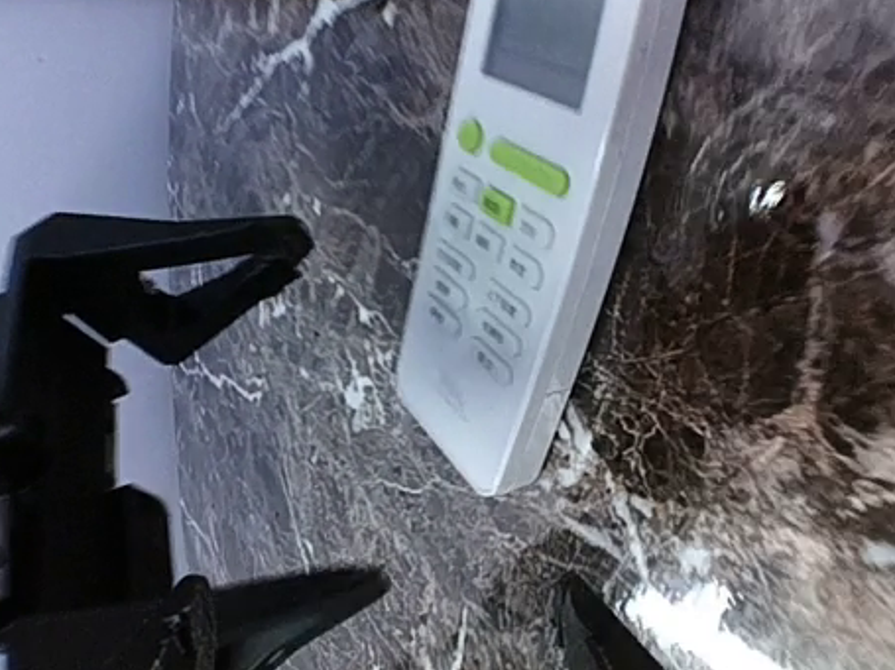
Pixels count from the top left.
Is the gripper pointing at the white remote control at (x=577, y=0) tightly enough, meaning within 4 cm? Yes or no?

no

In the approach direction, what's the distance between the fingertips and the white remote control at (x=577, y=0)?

about 7.7 cm

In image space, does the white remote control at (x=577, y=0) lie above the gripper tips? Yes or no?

yes

